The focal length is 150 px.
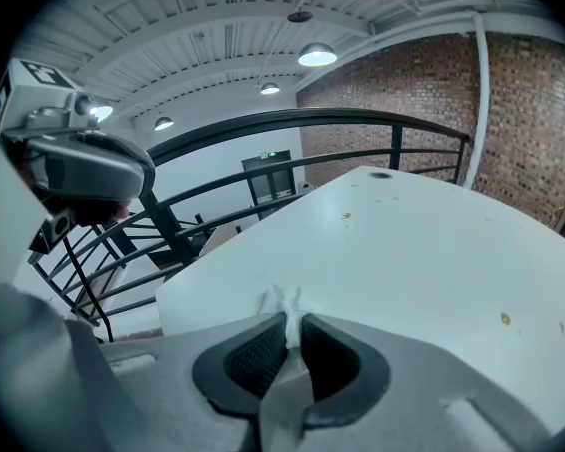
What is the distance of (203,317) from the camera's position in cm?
12.0

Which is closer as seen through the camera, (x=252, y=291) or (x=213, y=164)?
(x=252, y=291)

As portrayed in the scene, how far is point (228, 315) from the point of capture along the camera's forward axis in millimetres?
119

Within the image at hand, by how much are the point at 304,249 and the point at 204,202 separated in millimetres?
5591

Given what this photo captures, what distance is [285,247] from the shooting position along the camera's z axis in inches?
7.20

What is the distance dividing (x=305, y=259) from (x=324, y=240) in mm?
38

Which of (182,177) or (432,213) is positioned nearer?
(432,213)

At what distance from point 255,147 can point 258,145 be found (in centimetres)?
13.3

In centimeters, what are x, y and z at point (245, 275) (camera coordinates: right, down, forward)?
(-4.0, 5.3, 15.6)

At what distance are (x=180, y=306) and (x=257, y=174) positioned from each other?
617 mm

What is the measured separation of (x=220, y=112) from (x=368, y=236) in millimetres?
5790

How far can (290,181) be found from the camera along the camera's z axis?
20.868 feet

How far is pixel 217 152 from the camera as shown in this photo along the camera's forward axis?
15.552ft

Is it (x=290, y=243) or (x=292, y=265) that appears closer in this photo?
(x=292, y=265)

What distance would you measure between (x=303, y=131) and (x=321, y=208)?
608.9 centimetres

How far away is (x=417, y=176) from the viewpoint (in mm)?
318

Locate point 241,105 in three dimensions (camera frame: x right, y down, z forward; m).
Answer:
(-1.392, -3.946, 4.250)

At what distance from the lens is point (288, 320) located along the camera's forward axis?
97 mm

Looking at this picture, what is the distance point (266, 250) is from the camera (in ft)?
0.606

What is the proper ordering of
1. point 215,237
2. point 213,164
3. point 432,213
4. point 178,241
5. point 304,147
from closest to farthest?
point 432,213
point 178,241
point 215,237
point 213,164
point 304,147

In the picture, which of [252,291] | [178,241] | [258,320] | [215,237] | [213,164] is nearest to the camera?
[258,320]

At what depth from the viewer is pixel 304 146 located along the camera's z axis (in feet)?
18.154

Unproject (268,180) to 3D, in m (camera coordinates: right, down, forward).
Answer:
(-0.574, -1.834, 6.017)
